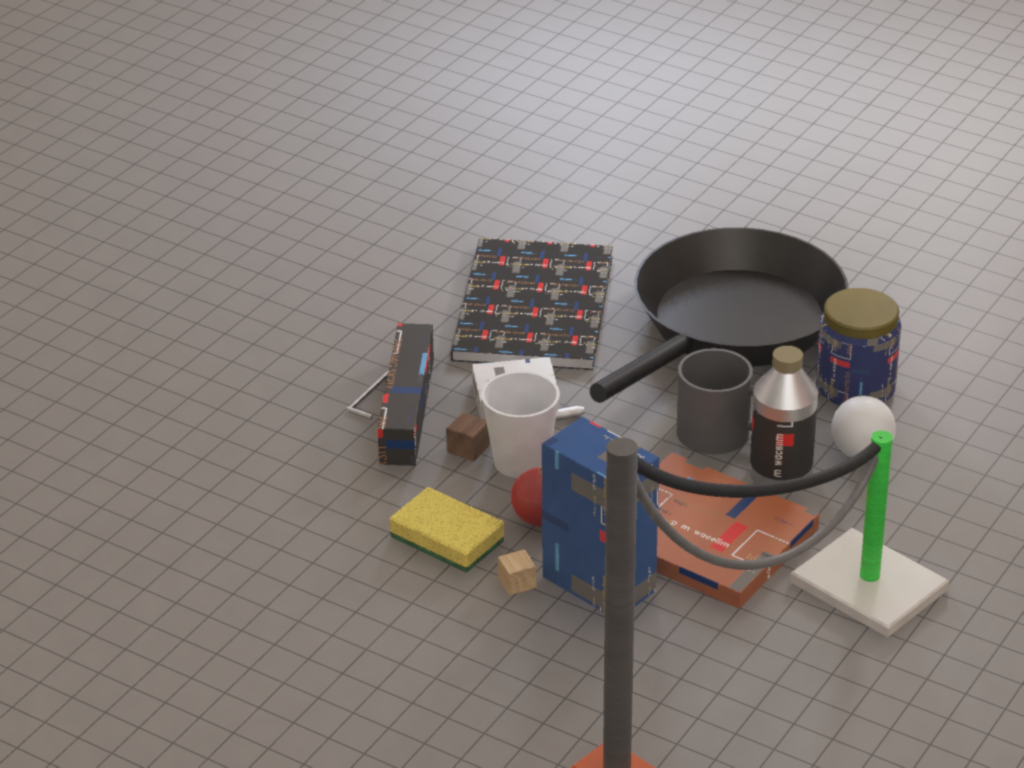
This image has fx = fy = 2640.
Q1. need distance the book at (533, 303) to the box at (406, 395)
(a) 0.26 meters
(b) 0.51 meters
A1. a

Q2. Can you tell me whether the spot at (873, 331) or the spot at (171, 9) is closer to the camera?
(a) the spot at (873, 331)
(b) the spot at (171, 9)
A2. a

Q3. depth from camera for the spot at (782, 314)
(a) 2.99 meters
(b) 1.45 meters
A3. a

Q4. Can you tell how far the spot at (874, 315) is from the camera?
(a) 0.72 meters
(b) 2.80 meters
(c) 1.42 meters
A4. b

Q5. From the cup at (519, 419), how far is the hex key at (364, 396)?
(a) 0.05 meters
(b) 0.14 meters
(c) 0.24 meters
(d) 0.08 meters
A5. c

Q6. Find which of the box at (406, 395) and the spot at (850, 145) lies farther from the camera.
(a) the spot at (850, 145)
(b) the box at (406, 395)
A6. a

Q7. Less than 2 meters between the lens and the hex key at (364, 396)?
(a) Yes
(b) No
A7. b

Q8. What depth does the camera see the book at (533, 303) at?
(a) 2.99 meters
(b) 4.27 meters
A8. a

